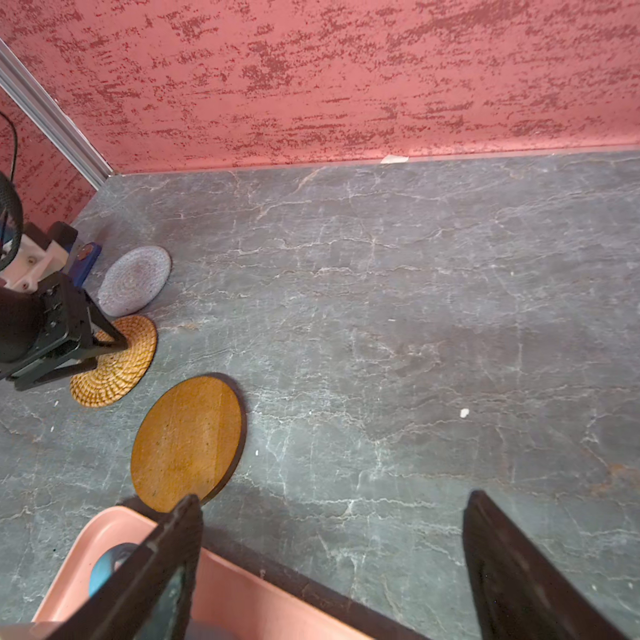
Determine whether the brown disc at [190, 441] is positioned to the right of the gripper in the frame. Yes or no?
no
Along the approach axis, how far is the brown disc at [190, 441] ahead of the jaws? Reply in plain English.
Around 17.4 cm forward.
